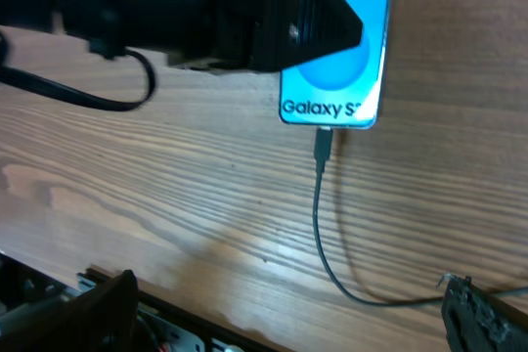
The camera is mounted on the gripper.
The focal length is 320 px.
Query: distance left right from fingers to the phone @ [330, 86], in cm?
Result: right 2.7cm
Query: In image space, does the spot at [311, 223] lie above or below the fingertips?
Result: above
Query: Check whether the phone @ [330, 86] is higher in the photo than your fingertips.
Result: yes
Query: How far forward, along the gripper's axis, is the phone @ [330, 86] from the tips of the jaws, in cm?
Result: roughly 16.2cm
